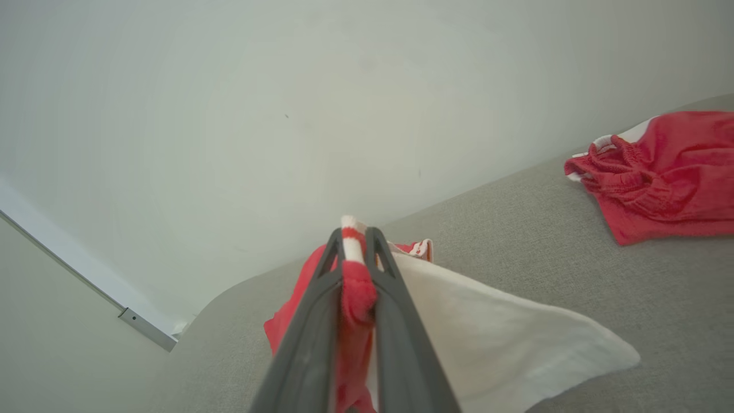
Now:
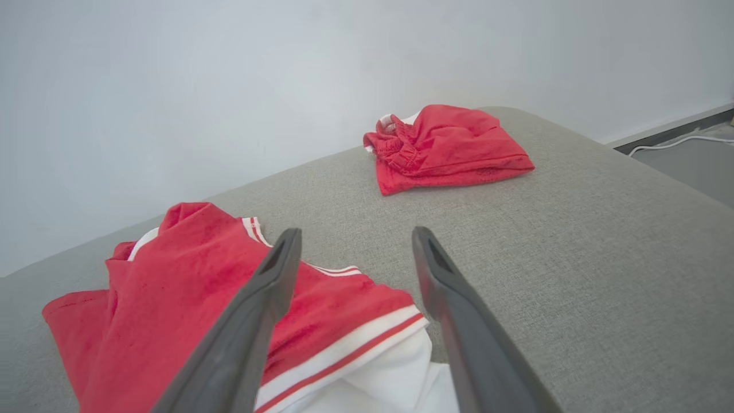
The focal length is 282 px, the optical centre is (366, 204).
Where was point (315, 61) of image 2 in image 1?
[476, 76]
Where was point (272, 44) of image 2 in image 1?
[429, 69]
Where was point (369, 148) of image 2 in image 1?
[574, 176]
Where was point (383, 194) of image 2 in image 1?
[619, 243]
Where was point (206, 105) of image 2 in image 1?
[367, 140]
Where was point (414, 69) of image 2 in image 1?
[601, 60]
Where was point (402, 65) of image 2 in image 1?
[585, 58]
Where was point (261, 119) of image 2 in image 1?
[418, 145]
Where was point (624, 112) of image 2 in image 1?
out of view
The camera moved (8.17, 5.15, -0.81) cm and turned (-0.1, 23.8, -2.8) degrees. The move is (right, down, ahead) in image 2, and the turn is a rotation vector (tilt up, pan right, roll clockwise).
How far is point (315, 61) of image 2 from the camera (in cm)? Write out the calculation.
Same point in image 1: (476, 76)
Lens distortion: small
With the camera's turn undone = (476, 76) rotated by (0.1, -23.8, 2.8) degrees = (359, 87)
Parallax in x = 359 - 315 = 44 px
Pixels from centre = 359 - 366 = -7 px
Depth = (focal length * move right - pixels from centre * move ahead) / parallax = (282 * 8.17 - (-7) * (-0.81)) / 44 = (2303.94 - 5.67) / 44 = 2298.27 / 44 = 52.2 cm
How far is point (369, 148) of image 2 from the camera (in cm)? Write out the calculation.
Same point in image 1: (574, 176)
Lens distortion: small
With the camera's turn undone = (574, 176) rotated by (0.1, -23.8, 2.8) degrees = (430, 186)
Parallax in x = 430 - 369 = 61 px
Pixels from centre = 430 - 366 = 64 px
Depth = (focal length * move right - pixels from centre * move ahead) / parallax = (282 * 8.17 - 64 * (-0.81)) / 61 = (2303.94 - (-51.84)) / 61 = 2355.78 / 61 = 38.6 cm
